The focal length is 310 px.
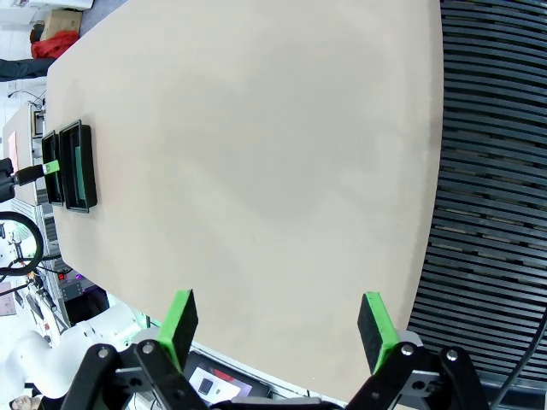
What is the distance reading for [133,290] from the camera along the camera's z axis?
55.0 centimetres

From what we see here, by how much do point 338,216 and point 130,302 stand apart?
493 mm

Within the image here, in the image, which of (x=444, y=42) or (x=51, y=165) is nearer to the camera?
(x=444, y=42)

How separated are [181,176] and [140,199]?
0.382 feet

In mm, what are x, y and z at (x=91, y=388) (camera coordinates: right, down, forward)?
(-56, 54, 71)

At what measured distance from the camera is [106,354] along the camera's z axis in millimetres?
86

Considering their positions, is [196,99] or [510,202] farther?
[196,99]

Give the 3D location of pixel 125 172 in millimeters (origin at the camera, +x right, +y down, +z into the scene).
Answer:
(-256, -72, 480)

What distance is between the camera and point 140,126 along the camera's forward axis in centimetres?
43.3

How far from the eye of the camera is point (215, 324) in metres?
0.434

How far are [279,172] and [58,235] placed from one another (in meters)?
0.804

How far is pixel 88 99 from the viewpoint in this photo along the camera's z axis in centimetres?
51.8

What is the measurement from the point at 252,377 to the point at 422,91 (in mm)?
646

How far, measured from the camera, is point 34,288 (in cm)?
162.8

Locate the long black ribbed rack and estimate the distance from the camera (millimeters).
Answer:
(487,170), 194 millimeters

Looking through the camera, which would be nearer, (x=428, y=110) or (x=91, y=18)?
(x=428, y=110)

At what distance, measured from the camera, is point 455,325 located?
8.94 inches

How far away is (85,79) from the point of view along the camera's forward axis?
51.6 centimetres
